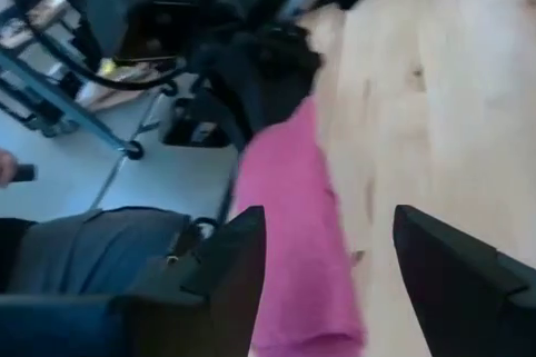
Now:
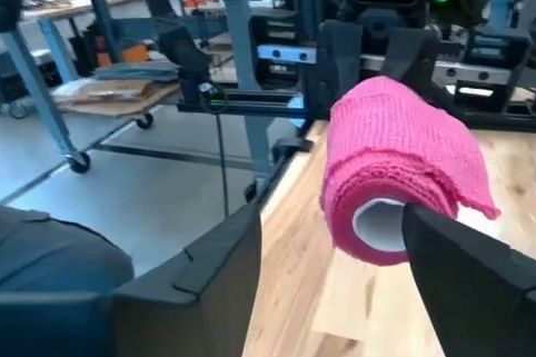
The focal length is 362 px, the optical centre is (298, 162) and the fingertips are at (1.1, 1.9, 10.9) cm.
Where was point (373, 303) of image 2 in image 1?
[374, 203]
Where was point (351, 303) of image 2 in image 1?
[353, 209]
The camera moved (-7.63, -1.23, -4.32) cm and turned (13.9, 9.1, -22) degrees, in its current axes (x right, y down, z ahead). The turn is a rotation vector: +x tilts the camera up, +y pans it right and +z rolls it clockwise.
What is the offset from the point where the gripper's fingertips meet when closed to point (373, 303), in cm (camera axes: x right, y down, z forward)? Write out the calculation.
Same point in image 1: (374, 203)
Lens distortion: small
Without the rotation = (374, 203) rotated by (-13.9, -9.1, 22) degrees = (281, 309)
Disparity in x = 281 − 373 = -92 px
Pixels from centre = 281 − 298 = -17 px
Depth = (focal length × move right − pixels from centre × move ahead) ÷ disparity = (362 × (-7.63) − (-17) × (-4.32)) ÷ (-92) = (-2762.06 − 73.44) ÷ (-92) = -2835.5 ÷ (-92) = 30.8 cm
Right of the camera = (x − centre x) × depth ÷ focal length = (373 − 298) × 30.8 ÷ 362 = 6.4 cm
Down from the camera = (y − centre y) × depth ÷ focal length = (303 − 162) × 30.8 ÷ 362 = 12.0 cm
Offset = (right, down, depth) − fingertips = (6.4, 12.0, 30.8) − (1.1, 1.9, 10.9) = (5.3, 10.1, 19.9) cm
Between the fingers? no
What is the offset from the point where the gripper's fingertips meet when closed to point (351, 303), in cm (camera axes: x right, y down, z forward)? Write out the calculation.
Same point in image 1: (353, 209)
Lens distortion: small
Without the rotation = (353, 209) rotated by (-13.9, -9.1, 22) degrees = (258, 308)
Disparity in x = 258 − 351 = -93 px
Pixels from centre = 258 − 298 = -40 px
Depth = (focal length × move right − pixels from centre × move ahead) ÷ disparity = (362 × (-7.63) − (-40) × (-4.32)) ÷ (-93) = (-2762.06 − 172.8) ÷ (-93) = -2934.86 ÷ (-93) = 31.6 cm
Right of the camera = (x − centre x) × depth ÷ focal length = (351 − 298) × 31.6 ÷ 362 = 4.6 cm
Down from the camera = (y − centre y) × depth ÷ focal length = (303 − 162) × 31.6 ÷ 362 = 12.3 cm
Offset = (right, down, depth) − fingertips = (4.6, 12.3, 31.6) − (1.1, 1.9, 10.9) = (3.5, 10.4, 20.7) cm
Between the fingers? no
